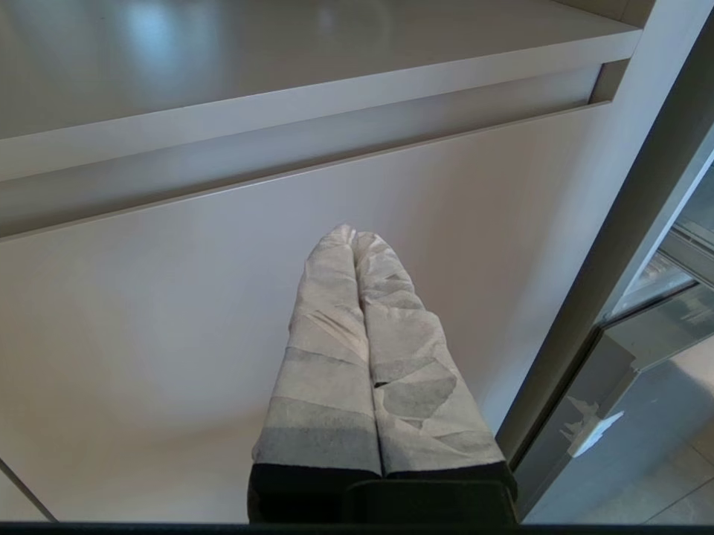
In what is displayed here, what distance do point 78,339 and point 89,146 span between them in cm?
11.9

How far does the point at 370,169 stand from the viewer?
29.6 cm

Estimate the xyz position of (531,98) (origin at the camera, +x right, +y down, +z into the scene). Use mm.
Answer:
(116, -114, 342)

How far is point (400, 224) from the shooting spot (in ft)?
1.12

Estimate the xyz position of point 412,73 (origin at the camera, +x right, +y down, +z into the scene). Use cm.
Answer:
(2.8, -10.3, 26.4)

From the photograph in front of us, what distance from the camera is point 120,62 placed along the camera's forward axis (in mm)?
249

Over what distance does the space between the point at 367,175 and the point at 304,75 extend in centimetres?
7.4

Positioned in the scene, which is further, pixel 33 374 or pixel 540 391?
pixel 540 391

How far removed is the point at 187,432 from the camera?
36.9cm

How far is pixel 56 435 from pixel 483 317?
0.38m

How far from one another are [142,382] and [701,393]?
88.6 centimetres

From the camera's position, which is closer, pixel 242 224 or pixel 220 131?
pixel 220 131

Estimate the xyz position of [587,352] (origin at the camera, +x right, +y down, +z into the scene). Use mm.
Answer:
(279, 104, 624)

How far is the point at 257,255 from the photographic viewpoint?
29.3 cm

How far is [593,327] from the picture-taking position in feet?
1.98

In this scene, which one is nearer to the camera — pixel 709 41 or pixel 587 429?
pixel 709 41

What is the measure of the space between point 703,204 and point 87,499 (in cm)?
64.9

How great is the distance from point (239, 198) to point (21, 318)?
0.13 metres

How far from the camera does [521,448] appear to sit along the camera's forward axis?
79.3 centimetres

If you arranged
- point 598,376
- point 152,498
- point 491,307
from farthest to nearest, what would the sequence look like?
point 598,376
point 491,307
point 152,498

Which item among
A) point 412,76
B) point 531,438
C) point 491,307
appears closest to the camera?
point 412,76

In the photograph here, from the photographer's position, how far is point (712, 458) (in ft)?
4.46

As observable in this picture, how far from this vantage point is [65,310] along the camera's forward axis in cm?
24.7
